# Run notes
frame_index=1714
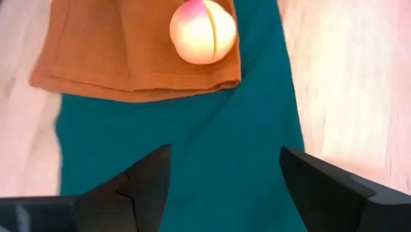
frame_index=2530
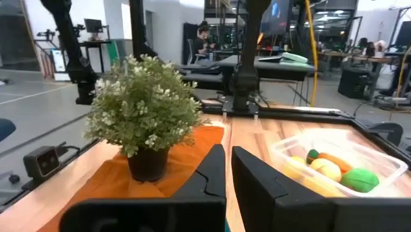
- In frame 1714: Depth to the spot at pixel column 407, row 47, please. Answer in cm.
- 17.5 cm
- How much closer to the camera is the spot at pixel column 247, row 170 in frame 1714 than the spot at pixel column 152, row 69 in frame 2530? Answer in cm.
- 14.7 cm
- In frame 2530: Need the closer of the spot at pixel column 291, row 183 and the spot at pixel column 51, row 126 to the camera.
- The spot at pixel column 291, row 183
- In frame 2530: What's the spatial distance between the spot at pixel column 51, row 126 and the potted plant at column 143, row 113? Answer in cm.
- 290.2 cm
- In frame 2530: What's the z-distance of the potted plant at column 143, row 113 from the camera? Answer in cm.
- 29.1 cm
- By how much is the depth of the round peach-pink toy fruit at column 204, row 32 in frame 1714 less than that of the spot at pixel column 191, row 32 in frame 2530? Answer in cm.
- 502.4 cm
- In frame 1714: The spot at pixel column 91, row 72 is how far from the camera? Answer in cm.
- 21.2 cm
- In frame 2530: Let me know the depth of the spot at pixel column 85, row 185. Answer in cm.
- 36.1 cm
